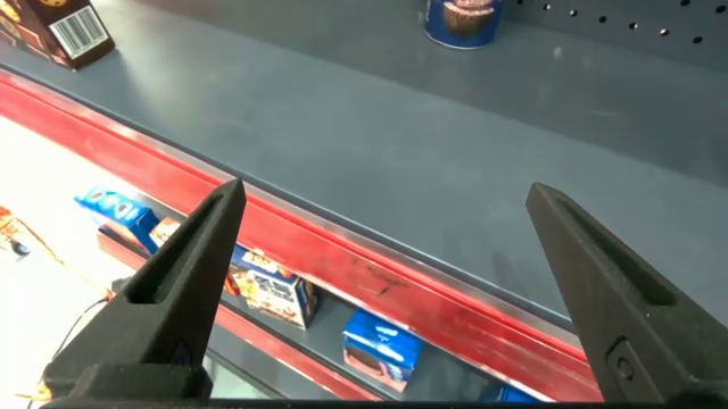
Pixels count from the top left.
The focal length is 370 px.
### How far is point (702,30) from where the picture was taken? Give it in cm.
29.9 centimetres

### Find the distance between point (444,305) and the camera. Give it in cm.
19.3 centimetres

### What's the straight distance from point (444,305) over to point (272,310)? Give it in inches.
15.8 inches

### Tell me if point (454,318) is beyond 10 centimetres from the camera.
yes

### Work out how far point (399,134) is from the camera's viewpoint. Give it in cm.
25.7 centimetres

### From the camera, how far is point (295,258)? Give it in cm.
23.0 centimetres

